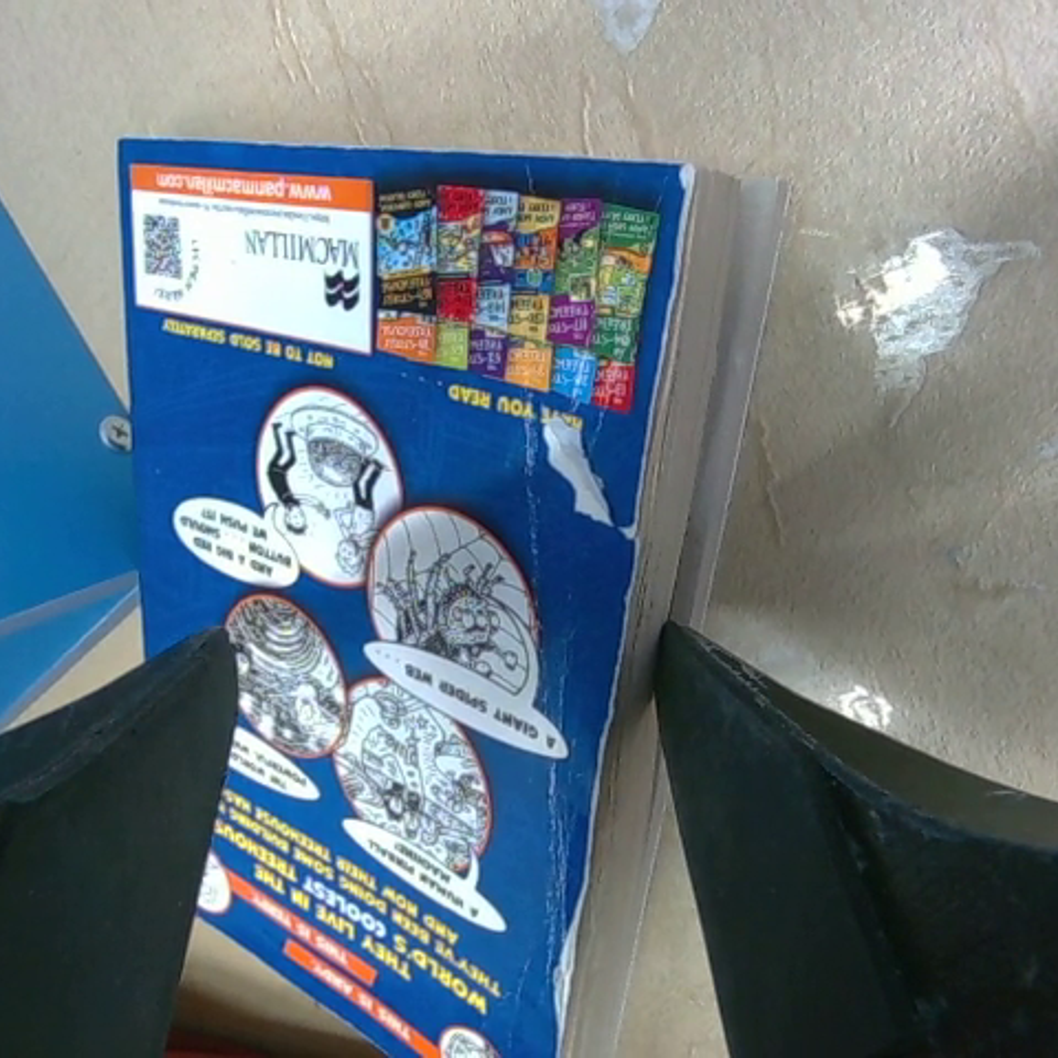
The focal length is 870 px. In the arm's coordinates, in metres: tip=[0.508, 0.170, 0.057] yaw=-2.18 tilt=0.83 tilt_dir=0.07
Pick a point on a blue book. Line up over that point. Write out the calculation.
Blue book: at (411, 508)
Where the gripper would land: (454, 640)
Offset right in the picture ≈ -0.008 m
Offset up in the picture ≈ 0.022 m
Picture right, in the arm's axes = (cos(yaw), sin(yaw)) = (cos(-2.18), sin(-2.18)) = (-0.572, -0.820)
Picture up, in the arm's axes = (-sin(yaw), cos(yaw)) = (0.820, -0.572)
Move = offset right × picture right + offset up × picture up = -0.008 × (-0.572, -0.820) + 0.022 × (0.820, -0.572) = (0.023, -0.006) m
Goal = tip + move = (0.508, 0.170) + (0.023, -0.006) = (0.531, 0.164) m
Distance to move = √(0.023² + (-0.006)²) = 0.024 m
Lined up before the move (within 0.02 m)? 0.024 ≥ 0.02, so no
